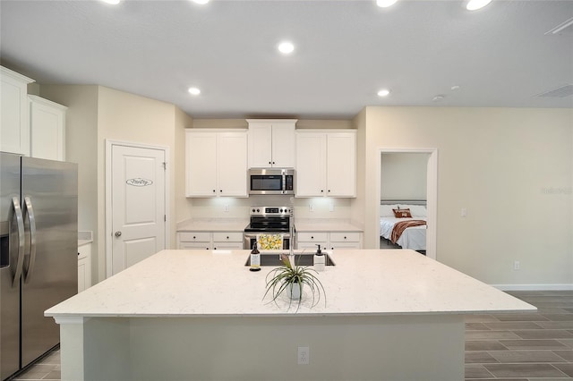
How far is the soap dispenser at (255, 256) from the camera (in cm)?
198.6
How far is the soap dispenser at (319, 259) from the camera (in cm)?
197.6
